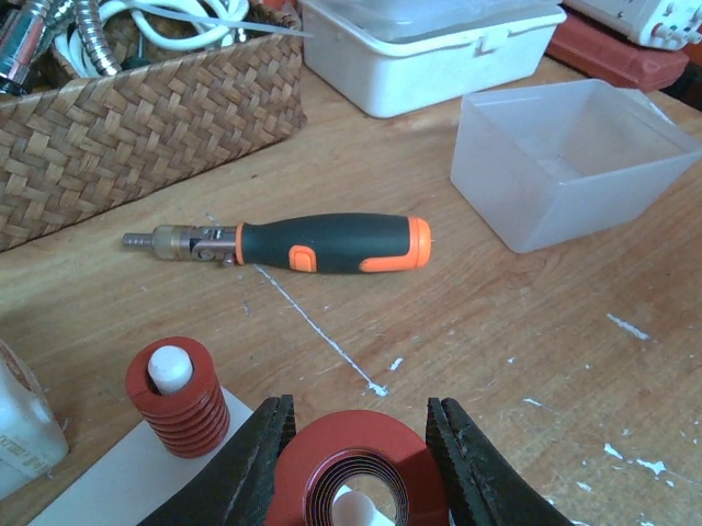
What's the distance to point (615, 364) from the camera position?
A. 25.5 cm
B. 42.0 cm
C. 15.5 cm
A
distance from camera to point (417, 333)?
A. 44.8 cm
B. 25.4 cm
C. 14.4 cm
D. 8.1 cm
B
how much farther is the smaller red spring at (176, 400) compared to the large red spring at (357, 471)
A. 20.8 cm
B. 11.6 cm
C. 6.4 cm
C
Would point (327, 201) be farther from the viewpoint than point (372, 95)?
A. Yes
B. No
B
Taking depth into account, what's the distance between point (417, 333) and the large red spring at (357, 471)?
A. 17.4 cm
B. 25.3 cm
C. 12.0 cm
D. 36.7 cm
A
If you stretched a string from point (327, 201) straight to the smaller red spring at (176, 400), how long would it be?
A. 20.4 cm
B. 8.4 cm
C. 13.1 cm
A
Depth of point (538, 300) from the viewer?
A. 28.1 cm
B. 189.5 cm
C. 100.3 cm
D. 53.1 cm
A
